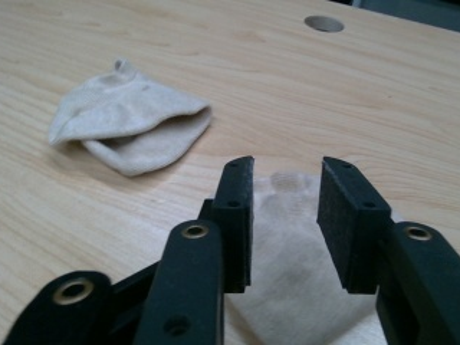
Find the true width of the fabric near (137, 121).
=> 89 mm.
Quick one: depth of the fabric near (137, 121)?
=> 196 mm.
